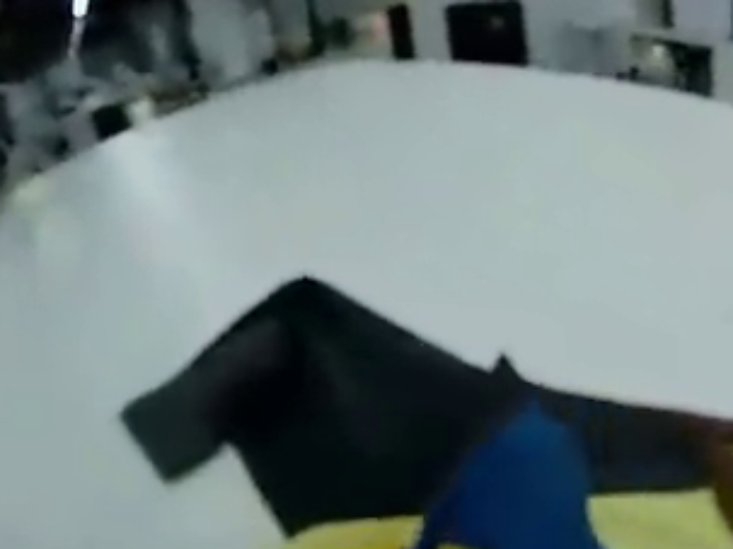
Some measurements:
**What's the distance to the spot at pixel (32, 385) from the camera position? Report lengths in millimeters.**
around 356 millimeters

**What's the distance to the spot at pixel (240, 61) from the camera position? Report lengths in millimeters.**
around 5252 millimeters

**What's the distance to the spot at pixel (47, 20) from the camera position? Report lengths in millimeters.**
around 4050 millimeters

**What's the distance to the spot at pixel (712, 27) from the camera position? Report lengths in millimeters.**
around 1620 millimeters

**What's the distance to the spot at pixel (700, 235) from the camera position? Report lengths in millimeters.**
around 362 millimeters

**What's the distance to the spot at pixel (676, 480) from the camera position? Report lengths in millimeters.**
around 186 millimeters

